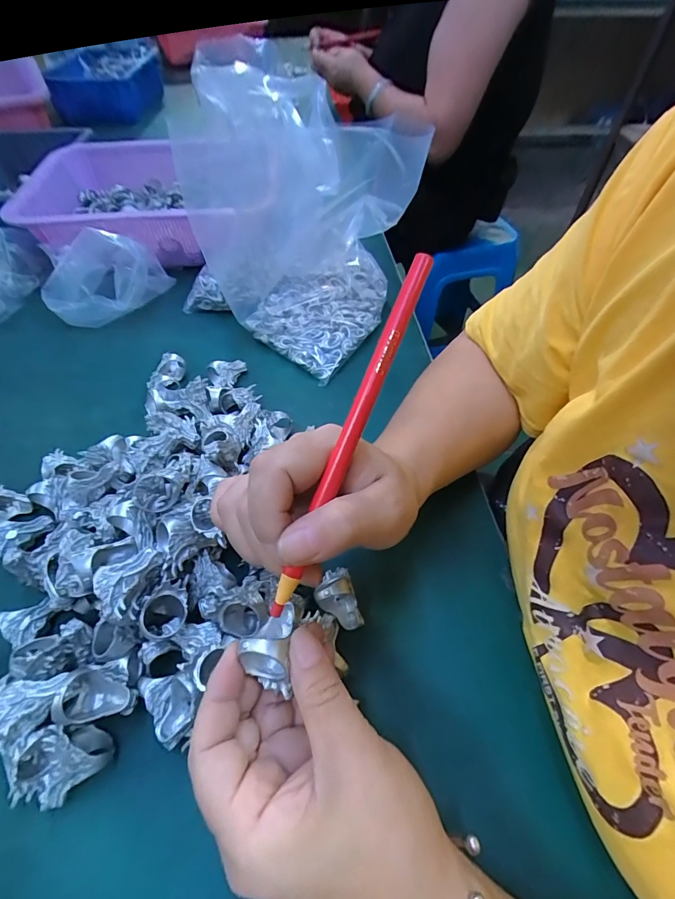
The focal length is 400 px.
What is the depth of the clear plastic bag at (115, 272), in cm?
44.2
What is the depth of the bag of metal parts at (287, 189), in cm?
38.5
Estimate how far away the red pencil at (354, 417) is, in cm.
17.6
